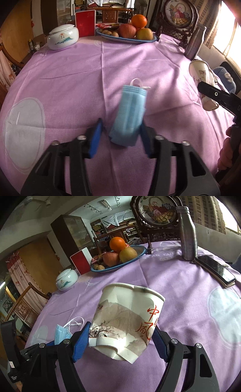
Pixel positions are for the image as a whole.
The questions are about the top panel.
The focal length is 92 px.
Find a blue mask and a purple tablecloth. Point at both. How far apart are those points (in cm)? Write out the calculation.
Blue mask: pixel (129, 114), depth ≈ 10.2 cm
Purple tablecloth: pixel (75, 72), depth ≈ 18.5 cm
Difference in the image plane ≈ 13.4 cm
Depth difference = 18.5 − 10.2 = 8.3 cm
Distance = √(difference in the image plane² + depth difference²) = √(13.4² + 8.3²) = 15.8 cm
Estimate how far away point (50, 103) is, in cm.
13.1
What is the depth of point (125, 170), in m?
0.088
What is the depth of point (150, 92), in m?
0.169
